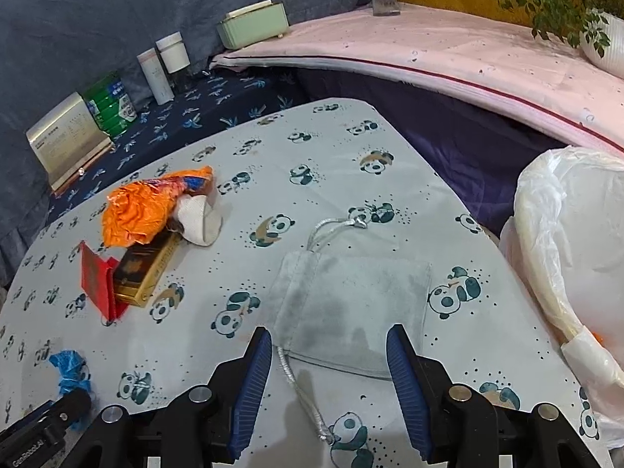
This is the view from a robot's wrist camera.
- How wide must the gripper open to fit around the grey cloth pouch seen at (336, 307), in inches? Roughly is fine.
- roughly 4 inches
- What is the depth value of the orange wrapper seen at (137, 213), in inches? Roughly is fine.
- roughly 9 inches
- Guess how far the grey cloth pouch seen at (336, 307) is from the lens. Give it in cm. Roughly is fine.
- roughly 19 centimetres
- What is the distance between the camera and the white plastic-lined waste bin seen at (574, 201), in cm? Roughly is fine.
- roughly 26 centimetres
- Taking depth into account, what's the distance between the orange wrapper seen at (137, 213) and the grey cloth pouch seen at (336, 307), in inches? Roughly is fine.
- roughly 7 inches
